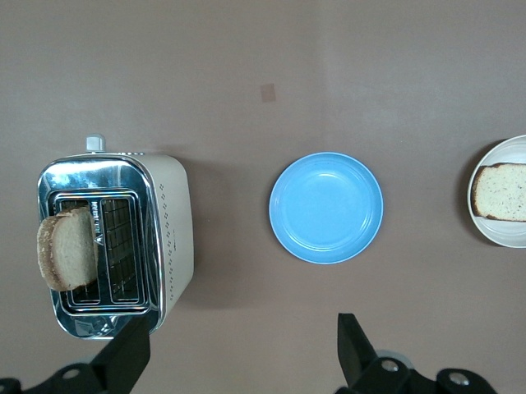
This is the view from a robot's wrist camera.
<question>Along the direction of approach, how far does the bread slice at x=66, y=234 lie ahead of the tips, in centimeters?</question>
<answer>21.9</answer>
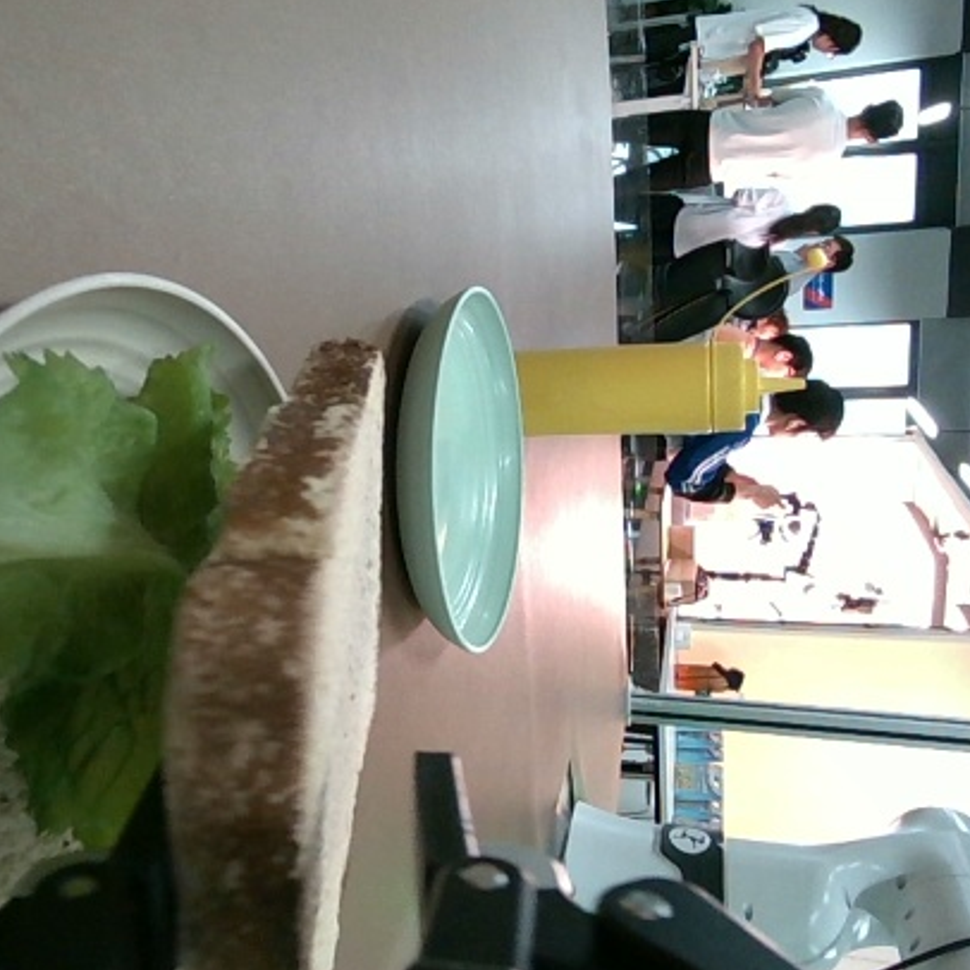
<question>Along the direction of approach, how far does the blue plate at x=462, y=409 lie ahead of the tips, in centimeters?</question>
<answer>40.2</answer>
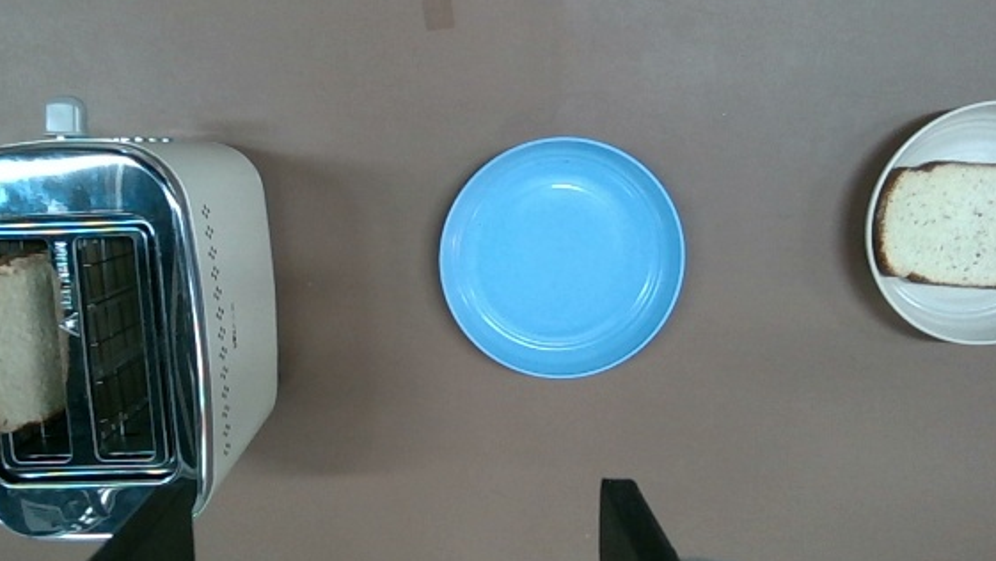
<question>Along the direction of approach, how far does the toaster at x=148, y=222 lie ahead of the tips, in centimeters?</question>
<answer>23.9</answer>
